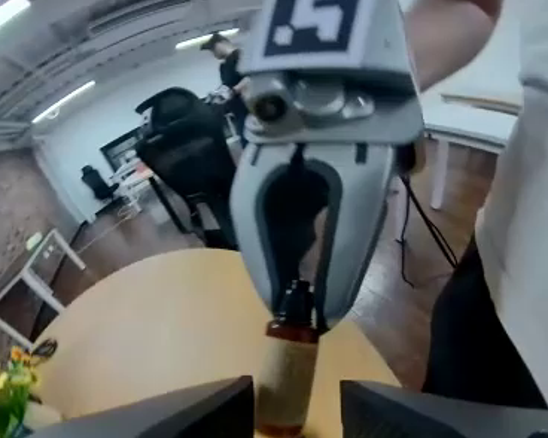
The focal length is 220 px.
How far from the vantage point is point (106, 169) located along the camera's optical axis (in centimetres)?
467.2

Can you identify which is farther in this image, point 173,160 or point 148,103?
point 173,160

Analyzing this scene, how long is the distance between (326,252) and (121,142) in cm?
600.7

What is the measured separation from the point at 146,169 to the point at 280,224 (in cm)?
242.0

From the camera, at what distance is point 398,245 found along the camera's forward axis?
4.895 ft

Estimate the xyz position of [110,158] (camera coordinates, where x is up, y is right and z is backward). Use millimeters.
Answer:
(1506, -3692, -4654)

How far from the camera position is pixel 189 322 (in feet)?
1.107

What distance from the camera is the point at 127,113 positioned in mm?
4519

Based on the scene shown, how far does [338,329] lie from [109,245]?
3.826 m

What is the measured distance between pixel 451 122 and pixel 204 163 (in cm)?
103.5

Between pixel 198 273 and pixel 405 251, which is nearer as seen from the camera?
pixel 198 273

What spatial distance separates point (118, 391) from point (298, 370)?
36.6 cm

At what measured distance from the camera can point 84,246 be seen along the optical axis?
11.522 feet

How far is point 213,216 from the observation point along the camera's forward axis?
1.118 meters

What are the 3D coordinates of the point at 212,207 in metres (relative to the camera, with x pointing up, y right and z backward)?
(0.059, -0.299, -1.095)

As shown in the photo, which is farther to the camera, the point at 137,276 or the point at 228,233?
the point at 228,233

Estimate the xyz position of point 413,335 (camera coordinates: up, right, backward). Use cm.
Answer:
(-58.3, 72.6, -93.0)

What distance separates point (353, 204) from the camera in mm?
111

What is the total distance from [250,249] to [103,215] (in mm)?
6071

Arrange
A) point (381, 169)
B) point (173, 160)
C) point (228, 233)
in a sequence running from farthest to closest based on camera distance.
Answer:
1. point (228, 233)
2. point (173, 160)
3. point (381, 169)

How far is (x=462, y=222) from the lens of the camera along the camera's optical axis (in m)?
1.447

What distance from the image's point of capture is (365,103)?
11.1cm

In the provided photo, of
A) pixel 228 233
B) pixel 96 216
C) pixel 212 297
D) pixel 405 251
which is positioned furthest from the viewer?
pixel 96 216
